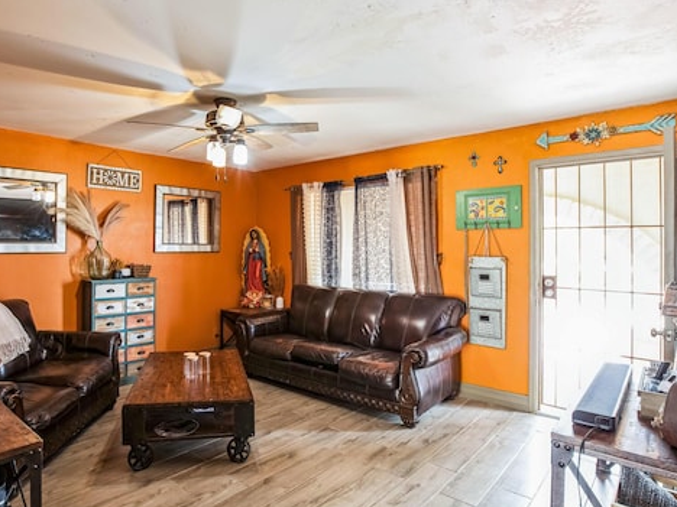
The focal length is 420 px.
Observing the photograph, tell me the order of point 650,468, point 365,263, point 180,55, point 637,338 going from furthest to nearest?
point 365,263 → point 637,338 → point 180,55 → point 650,468

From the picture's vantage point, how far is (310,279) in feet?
17.0

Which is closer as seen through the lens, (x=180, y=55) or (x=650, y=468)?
(x=650, y=468)

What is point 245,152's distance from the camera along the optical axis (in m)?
2.91

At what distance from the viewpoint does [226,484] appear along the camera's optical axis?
7.79ft

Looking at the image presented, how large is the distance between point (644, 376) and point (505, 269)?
1868mm

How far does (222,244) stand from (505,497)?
13.4 ft

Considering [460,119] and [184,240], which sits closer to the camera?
[460,119]

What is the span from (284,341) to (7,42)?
3.15 meters

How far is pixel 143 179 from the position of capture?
4.51m

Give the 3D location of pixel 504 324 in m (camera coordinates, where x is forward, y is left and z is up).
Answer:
(3.91, -1.45, -0.63)

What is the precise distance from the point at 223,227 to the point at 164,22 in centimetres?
366

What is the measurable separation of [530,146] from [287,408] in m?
3.06

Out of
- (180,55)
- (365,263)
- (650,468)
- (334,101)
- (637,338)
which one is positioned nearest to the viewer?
(650,468)

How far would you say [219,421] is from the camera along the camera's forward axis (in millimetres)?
2683

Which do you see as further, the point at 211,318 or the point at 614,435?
the point at 211,318

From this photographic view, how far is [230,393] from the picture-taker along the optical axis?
2637 millimetres

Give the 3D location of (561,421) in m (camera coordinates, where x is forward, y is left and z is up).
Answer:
(1.65, -0.81, -0.62)

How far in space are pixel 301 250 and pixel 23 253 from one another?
9.60ft

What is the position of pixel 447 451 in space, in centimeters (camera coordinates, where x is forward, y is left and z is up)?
(295, -73, -135)

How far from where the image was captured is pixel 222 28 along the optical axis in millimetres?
1964

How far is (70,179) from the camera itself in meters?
3.89

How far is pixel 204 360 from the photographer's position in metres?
3.28
